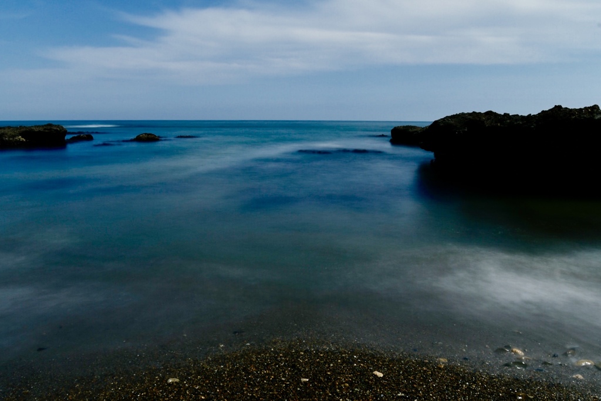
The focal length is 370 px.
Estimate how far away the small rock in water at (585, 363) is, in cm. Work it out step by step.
Endpoints: (574, 363), (594, 362)
Real size ~ 31.0 cm
Apparent size = sqrt((594 - 574)**2 + (363 - 362)**2) = 20 px
Depth = focal length * real size / apparent size = 370 * 31.0 / 20 = 573.5 cm
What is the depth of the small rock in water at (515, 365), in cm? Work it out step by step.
Endpoints: (503, 364), (527, 365)
Real size ~ 37.3 cm
Apparent size = sqrt((527 - 503)**2 + (365 - 364)**2) = 24 px
Depth = focal length * real size / apparent size = 370 * 37.3 / 24 = 575.0 cm
